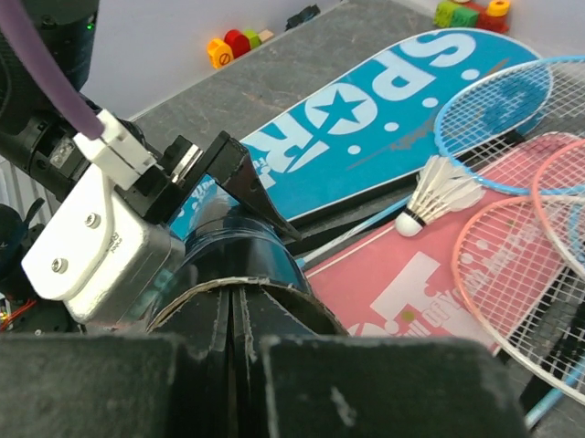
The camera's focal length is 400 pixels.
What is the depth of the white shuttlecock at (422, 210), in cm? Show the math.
True size: about 8.7 cm
Edges: (400, 233), (463, 170)
Size in pixels = sqrt((463 - 400)^2 + (233 - 170)^2) = 89 px
Distance from the camera = focal length * true size / size in pixels = 400 * 8.7 / 89 = 39.1 cm
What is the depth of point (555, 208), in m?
0.39
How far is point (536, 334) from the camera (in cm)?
35.1
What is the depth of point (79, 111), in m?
0.11
